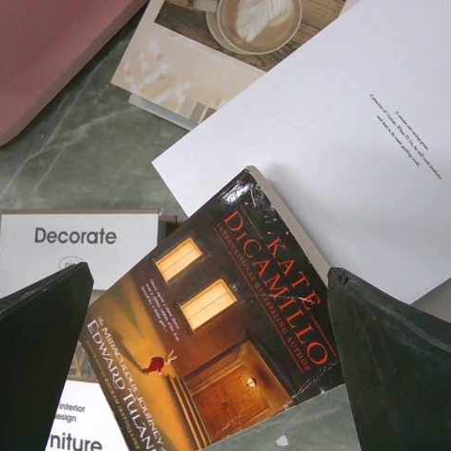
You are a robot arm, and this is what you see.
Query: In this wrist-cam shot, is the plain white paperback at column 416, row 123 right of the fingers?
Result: Yes
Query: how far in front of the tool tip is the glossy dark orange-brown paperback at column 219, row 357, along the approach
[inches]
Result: Roughly 0.8 inches
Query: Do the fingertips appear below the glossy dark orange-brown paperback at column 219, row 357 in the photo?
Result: No
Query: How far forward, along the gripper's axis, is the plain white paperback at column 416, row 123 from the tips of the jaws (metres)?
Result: Roughly 0.128 metres
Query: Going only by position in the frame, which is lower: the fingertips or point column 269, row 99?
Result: The fingertips
